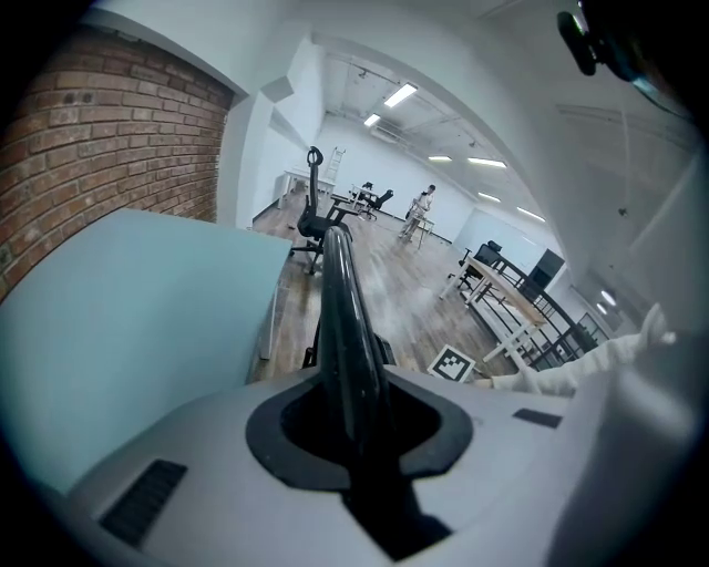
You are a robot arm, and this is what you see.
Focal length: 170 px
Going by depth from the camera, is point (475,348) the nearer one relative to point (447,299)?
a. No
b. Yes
b. Yes
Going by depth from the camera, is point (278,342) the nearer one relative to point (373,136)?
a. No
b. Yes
b. Yes
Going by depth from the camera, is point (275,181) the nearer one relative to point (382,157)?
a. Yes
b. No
a. Yes
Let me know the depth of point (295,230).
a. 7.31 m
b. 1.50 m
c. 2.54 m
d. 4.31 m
c. 2.54 m
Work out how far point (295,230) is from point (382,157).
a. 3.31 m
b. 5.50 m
b. 5.50 m
